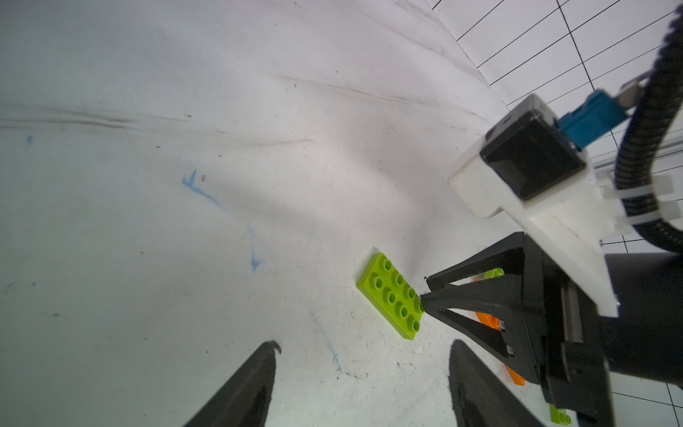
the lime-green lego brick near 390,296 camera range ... 19 cm
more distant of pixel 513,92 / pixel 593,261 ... pixel 513,92
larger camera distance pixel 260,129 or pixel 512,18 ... pixel 512,18
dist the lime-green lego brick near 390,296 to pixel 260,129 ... 15 cm
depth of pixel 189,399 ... 11 cm
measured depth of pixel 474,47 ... 47 cm
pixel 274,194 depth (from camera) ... 16 cm
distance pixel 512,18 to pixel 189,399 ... 62 cm
